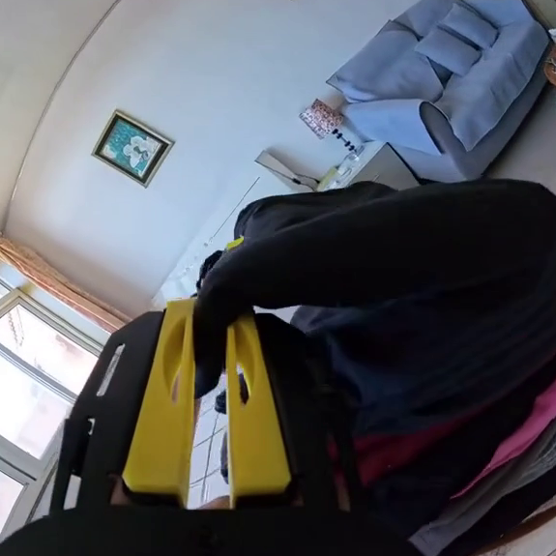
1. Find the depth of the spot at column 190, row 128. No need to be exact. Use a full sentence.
The camera is separated from the spot at column 190, row 128 by 81 inches.
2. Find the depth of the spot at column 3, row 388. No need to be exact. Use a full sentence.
The camera is separated from the spot at column 3, row 388 by 49 inches.
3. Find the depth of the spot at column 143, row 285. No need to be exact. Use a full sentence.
The camera is separated from the spot at column 143, row 285 by 96 inches.
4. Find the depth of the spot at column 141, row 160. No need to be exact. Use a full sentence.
The camera is separated from the spot at column 141, row 160 by 82 inches.
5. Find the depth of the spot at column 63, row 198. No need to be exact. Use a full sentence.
The camera is separated from the spot at column 63, row 198 by 80 inches.
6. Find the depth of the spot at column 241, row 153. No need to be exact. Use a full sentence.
The camera is separated from the spot at column 241, row 153 by 86 inches.
